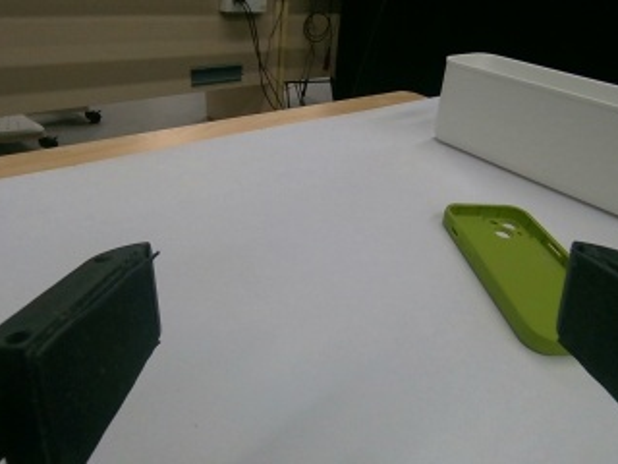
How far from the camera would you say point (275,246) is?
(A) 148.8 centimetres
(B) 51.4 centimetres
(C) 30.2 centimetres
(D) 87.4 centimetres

(C)

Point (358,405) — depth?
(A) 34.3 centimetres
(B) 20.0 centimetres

(B)

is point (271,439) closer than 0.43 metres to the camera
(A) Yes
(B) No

(A)

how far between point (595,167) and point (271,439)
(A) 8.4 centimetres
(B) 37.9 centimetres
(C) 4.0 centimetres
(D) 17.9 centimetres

(B)

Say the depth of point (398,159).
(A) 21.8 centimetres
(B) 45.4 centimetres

(B)

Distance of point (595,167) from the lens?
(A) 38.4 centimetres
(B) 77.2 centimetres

(A)

